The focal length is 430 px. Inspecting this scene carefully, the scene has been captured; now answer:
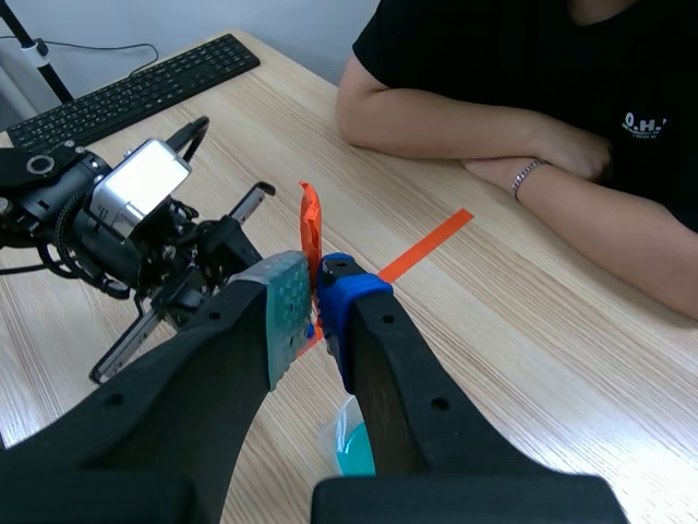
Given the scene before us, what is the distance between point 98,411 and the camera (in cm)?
6.1

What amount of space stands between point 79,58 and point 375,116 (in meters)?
0.766

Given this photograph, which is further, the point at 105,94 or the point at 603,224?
the point at 105,94

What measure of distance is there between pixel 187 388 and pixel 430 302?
1.334 feet

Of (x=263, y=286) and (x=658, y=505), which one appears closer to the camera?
(x=263, y=286)

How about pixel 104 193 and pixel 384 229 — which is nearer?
pixel 104 193

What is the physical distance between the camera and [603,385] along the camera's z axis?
1.304ft

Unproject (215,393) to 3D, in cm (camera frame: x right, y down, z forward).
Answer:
(-2.7, 2.6, 8.2)

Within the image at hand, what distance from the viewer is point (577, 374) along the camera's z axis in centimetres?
40.6

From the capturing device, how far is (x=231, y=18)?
2.774 ft

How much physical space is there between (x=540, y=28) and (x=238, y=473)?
0.536m

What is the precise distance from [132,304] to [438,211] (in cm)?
38.3

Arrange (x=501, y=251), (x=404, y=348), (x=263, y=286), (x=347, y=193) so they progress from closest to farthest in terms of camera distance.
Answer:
(x=404, y=348) < (x=263, y=286) < (x=501, y=251) < (x=347, y=193)

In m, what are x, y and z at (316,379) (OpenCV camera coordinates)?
(-0.038, 0.118, 0.422)

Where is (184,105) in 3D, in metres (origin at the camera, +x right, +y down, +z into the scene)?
(-0.289, -0.262, 0.717)

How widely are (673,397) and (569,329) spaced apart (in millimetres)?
103

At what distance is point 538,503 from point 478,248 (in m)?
0.474

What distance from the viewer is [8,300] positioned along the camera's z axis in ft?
1.665

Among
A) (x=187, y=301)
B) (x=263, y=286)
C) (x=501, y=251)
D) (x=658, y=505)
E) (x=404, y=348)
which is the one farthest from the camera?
(x=501, y=251)

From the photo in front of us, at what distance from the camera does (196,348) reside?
3.02 inches

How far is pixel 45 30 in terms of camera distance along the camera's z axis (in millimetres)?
859

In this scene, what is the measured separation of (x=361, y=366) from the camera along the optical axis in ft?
0.318

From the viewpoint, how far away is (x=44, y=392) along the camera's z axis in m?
0.436
